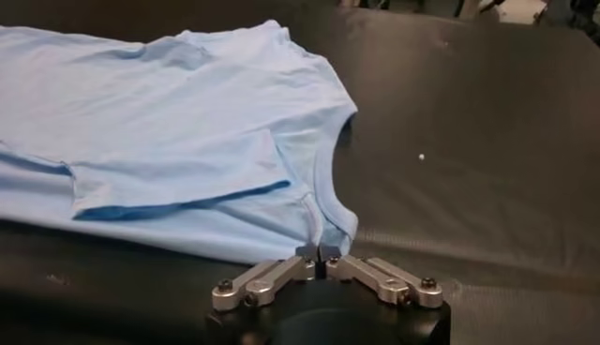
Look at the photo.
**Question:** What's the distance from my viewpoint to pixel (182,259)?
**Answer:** 23.8 cm

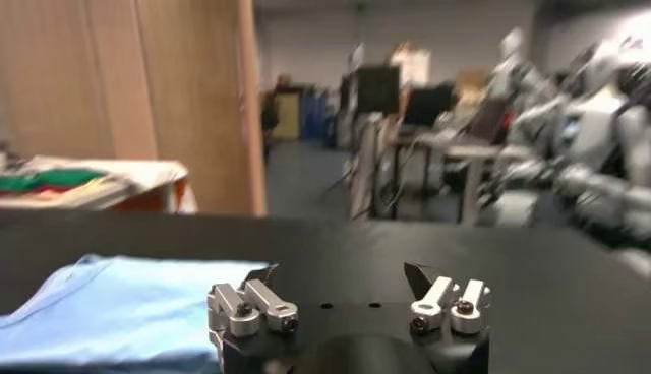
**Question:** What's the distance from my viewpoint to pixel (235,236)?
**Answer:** 52.0 cm

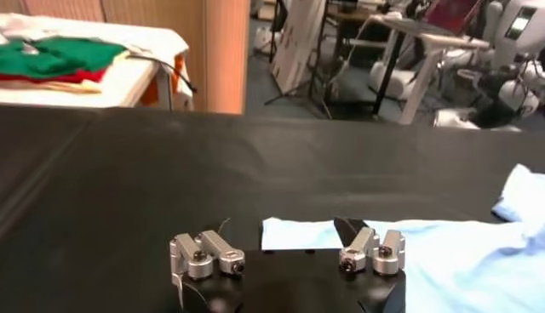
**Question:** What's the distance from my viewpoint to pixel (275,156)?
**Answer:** 39.5 cm

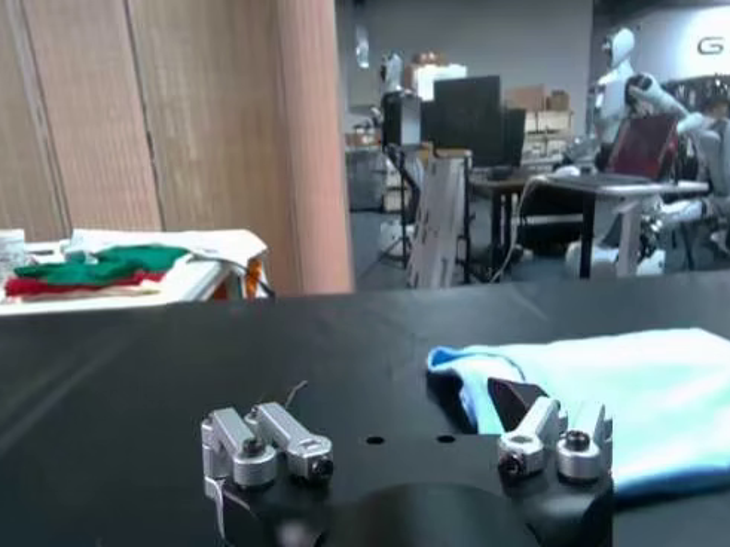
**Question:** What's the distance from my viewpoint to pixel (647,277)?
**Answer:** 69.7 cm

